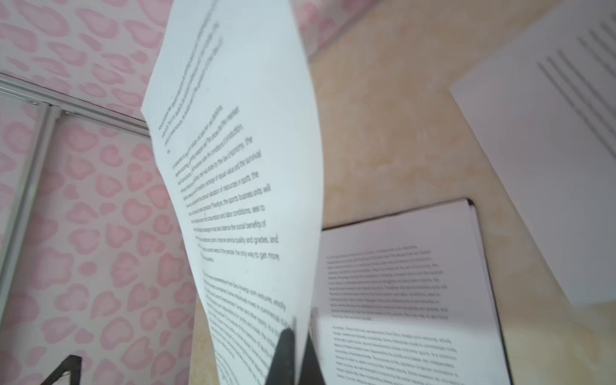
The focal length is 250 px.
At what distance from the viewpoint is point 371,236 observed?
313mm

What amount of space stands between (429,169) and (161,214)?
74.0 centimetres

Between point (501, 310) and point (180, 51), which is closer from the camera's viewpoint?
point (180, 51)

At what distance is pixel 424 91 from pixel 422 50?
2.04 inches

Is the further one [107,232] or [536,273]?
[107,232]

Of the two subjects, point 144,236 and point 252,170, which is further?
point 144,236

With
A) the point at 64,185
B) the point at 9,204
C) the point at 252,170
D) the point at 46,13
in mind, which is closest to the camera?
the point at 252,170

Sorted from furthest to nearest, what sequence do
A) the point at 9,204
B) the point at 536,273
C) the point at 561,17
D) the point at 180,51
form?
the point at 9,204 → the point at 561,17 → the point at 536,273 → the point at 180,51

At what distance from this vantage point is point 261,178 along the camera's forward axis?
0.321 ft

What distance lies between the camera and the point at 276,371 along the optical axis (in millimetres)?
70

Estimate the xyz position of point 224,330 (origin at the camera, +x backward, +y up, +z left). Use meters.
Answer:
(-0.157, -0.082, 0.053)

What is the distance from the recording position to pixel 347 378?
304 mm

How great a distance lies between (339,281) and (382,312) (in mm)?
65

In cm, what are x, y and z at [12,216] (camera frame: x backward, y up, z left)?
(-50.7, -4.8, 63.9)

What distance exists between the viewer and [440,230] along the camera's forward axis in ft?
0.850

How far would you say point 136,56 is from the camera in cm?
50.8

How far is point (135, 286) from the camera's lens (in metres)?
0.661

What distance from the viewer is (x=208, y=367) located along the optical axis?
56.4 cm

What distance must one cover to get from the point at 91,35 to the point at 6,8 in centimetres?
12.0

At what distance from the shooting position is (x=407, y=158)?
30.8cm

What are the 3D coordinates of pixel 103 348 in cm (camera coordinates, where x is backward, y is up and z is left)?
(-59.0, -36.3, 51.1)

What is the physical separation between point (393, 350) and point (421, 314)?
5.0 cm

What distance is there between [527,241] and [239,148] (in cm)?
24.3
